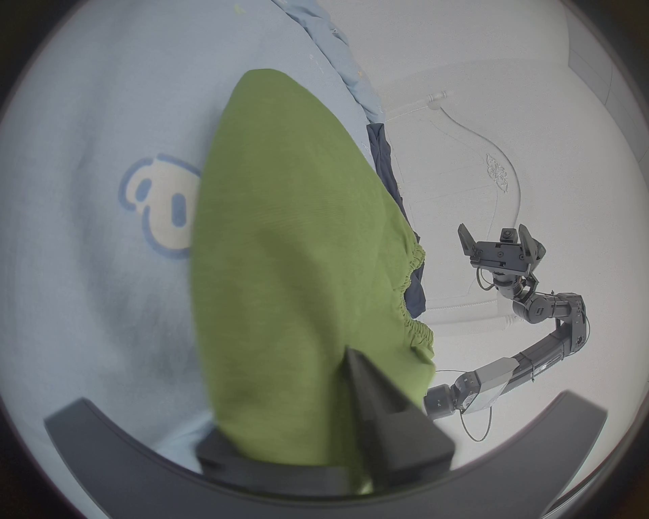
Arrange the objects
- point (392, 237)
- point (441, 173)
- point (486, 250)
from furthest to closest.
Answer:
point (441, 173)
point (486, 250)
point (392, 237)

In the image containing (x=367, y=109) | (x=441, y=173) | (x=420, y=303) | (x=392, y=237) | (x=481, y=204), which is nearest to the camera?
(x=392, y=237)

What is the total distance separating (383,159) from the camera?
0.476m

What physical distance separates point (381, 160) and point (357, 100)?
1.021ft

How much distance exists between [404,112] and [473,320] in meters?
1.314

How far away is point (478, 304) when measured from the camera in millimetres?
612

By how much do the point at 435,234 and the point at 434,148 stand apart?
518 millimetres

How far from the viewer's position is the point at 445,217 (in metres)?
0.742

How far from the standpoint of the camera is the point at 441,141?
2.511 ft

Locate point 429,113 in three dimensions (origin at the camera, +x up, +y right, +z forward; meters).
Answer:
(0.943, 0.671, 0.809)

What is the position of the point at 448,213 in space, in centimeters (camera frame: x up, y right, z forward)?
(22.8, 60.6, 73.3)

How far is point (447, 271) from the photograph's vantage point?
71.0 centimetres

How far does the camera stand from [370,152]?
1.445ft

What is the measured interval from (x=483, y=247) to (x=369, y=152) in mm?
348

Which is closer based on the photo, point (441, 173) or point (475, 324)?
point (475, 324)

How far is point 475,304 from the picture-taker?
62.0 cm

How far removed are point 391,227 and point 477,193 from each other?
2.917 ft

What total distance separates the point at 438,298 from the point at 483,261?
1.850 feet

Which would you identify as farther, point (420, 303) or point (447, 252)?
point (447, 252)

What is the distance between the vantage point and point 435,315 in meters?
0.715

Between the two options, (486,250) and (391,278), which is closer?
(391,278)

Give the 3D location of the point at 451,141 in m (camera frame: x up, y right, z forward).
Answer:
(0.668, 0.713, 0.733)

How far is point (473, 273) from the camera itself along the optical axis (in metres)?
0.646
